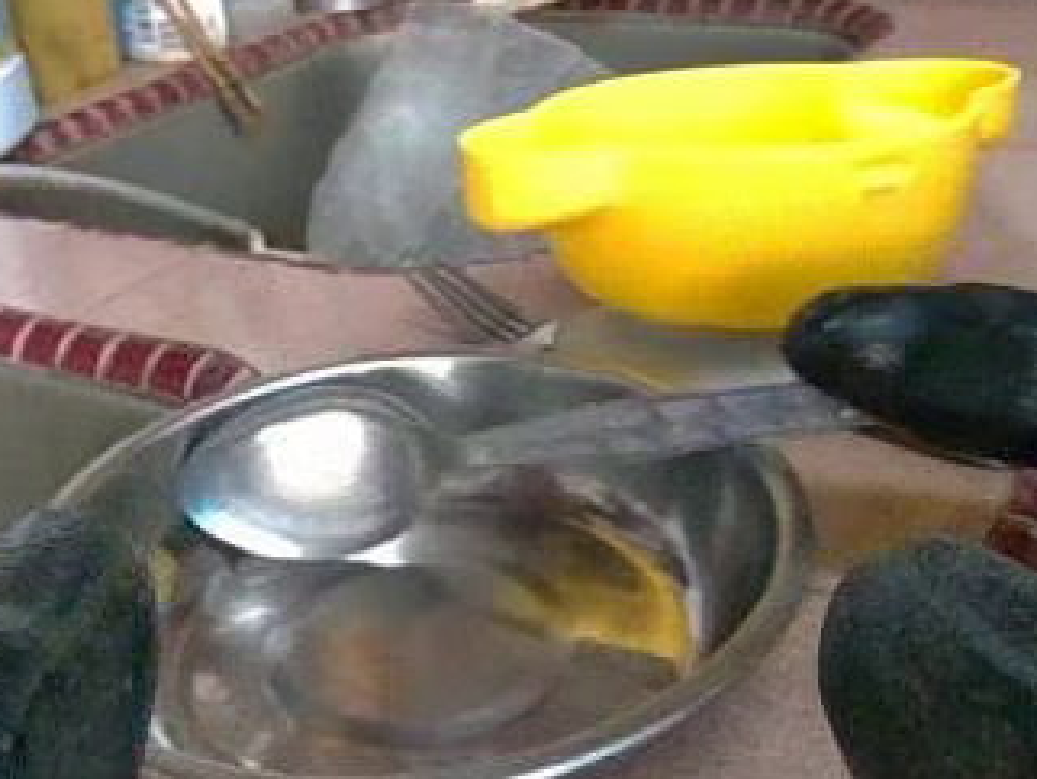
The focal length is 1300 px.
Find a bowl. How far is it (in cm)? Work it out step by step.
Location: (716, 194)
Edges: (467, 209), (969, 189)
Size in the image = √((969 - 467)² + (209 - 189)²) = 502 px
Actual size ≈ 11.6 cm
Distance = focal length × actual size / size in the image = 1300 × 11.6 / 502 = 30.0 cm
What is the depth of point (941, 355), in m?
0.22
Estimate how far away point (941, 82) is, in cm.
34.6
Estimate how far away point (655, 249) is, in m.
0.30
